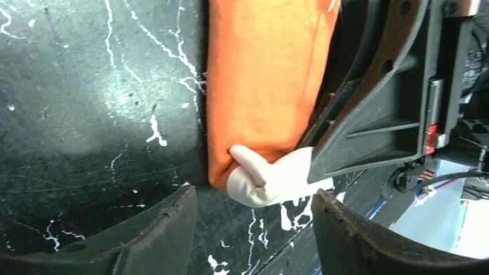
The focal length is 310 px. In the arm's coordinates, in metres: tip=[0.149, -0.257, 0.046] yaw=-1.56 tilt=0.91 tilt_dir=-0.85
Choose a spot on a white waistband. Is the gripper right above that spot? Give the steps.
White waistband: pixel (268, 179)
Where the gripper would land: (230, 182)
Error right in the image: about 0.012 m
Error up in the image: about 0.004 m
Image right, in the arm's axes = (cos(yaw), sin(yaw)) = (cos(-1.56), sin(-1.56)) = (0.011, -1.000)
Image up, in the arm's axes = (-sin(yaw), cos(yaw)) = (1.000, 0.011)
Move = error right * image right + error up * image up = 0.012 * (0.011, -1.000) + 0.004 * (1.000, 0.011) = (0.004, -0.012) m
Target = tip + move = (0.149, -0.257) + (0.004, -0.012) = (0.153, -0.269) m
Length of the move = sqrt(0.004^2 + (-0.012)^2) = 0.013 m
Lined up (within 0.02 m)? 0.013 < 0.02, so yes
